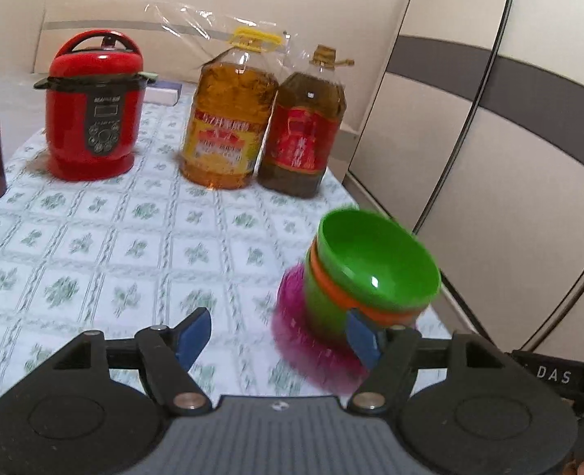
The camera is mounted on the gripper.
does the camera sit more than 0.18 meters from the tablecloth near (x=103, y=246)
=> Yes.
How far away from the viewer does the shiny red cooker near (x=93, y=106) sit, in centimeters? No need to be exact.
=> About 41 centimeters.
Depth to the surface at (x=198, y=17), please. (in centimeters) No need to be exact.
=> About 139 centimeters.
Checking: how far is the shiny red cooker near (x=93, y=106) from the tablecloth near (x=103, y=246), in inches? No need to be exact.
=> About 10 inches.
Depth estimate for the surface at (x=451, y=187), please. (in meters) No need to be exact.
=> About 1.38 meters.
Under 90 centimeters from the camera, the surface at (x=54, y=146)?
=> Yes.
